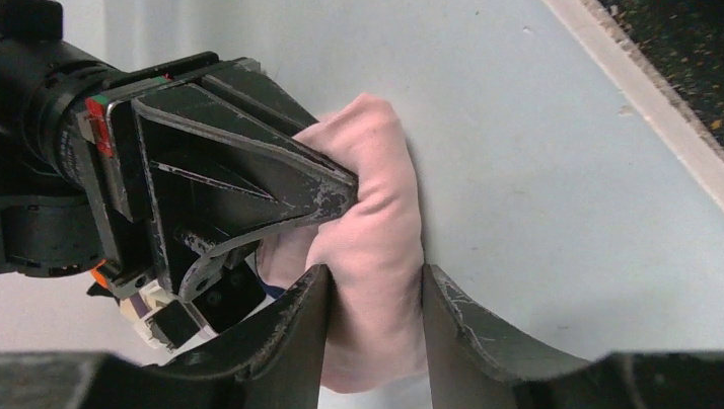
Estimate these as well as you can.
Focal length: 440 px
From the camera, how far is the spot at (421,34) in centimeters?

13.0 cm

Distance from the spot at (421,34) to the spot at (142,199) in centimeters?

11.6 cm

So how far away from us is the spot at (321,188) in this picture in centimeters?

14.0 cm

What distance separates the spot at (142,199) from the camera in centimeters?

16.5 cm

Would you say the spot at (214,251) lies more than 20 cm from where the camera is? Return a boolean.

False

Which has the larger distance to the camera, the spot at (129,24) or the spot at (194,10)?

The spot at (129,24)

